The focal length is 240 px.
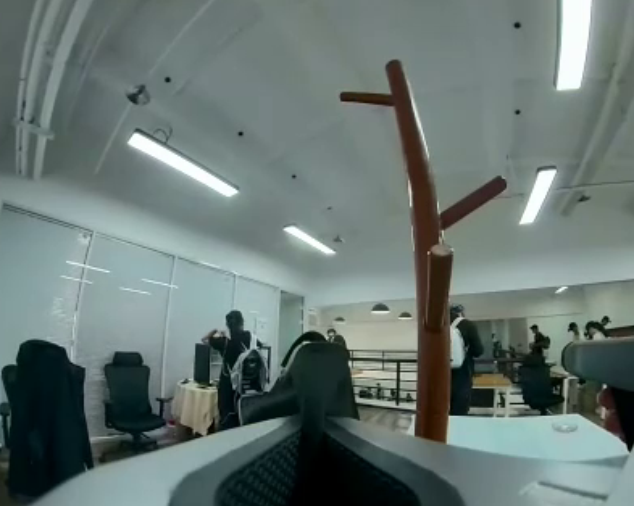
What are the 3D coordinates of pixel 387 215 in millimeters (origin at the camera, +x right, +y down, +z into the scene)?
(1289, -713, 4425)

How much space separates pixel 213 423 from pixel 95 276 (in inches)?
83.03

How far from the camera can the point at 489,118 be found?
233.3cm

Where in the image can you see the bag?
[315, 374]

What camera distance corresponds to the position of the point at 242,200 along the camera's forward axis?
4003 mm

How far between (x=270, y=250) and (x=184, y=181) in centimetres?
203.9

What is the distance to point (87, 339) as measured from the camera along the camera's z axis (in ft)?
6.262

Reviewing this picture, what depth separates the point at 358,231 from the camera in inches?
198.90

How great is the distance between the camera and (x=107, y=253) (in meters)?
2.316

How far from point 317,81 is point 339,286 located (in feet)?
12.759

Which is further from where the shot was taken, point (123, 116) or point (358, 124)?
point (358, 124)

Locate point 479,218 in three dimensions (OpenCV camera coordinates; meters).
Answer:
(2.861, -0.702, 3.927)

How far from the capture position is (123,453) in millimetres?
1439

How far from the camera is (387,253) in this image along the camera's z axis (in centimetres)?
505.1

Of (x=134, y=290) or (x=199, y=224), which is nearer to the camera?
(x=134, y=290)

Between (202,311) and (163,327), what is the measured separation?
0.632 m

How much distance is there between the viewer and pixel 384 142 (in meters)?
2.967

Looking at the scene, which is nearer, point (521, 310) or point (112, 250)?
point (112, 250)
